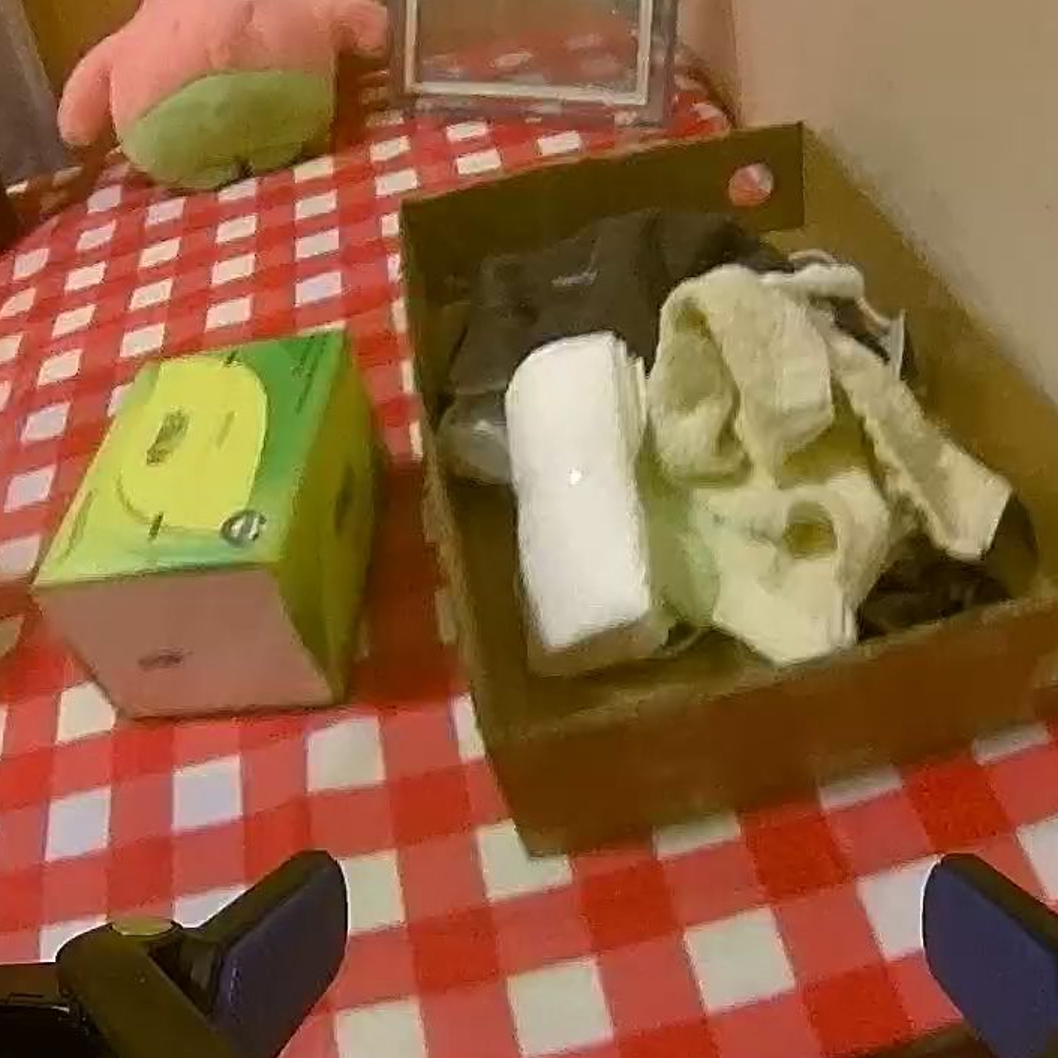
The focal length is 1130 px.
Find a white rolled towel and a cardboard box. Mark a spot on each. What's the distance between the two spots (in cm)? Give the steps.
White rolled towel: pixel (576, 496), depth ≈ 38.6 cm
Cardboard box: pixel (835, 729), depth ≈ 33.5 cm
Offset in the image plane ≈ 11.0 cm
Depth offset = 38.6 − 33.5 = 5.1 cm
Straight-line distance = √(offset in the image plane² + depth offset²) = √(11.0² + 5.1²) = 12.1 cm
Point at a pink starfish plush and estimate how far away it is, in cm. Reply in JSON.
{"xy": [213, 39], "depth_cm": 64.3}
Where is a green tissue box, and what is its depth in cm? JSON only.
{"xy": [221, 511], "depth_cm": 35.6}
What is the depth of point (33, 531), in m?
0.498
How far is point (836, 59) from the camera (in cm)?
50.1
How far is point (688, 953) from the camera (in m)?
0.325
